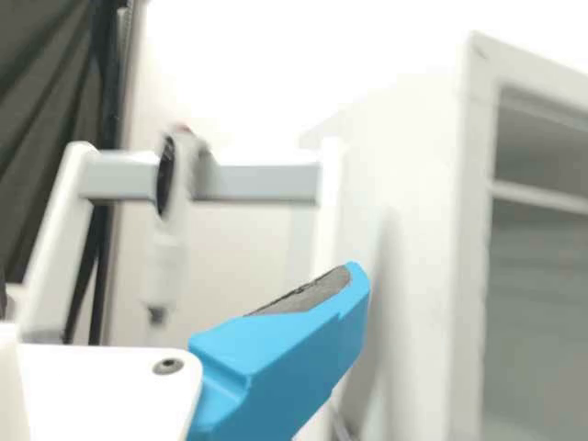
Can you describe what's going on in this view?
A blue gripper finger with a dark grey pad extends from a white base in the foreground. Behind it, blurred, are a white frame with a crossbar holding a slim white object, a white boxy unit with an open front, and dark fabric on the left against a bright background.

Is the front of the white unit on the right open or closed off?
It looks open at the front, showing its interior.

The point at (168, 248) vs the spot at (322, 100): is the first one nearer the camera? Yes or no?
yes

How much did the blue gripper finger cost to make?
The photo doesn't show what it cost, so I can't tell.

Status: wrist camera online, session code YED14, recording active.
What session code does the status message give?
YED14

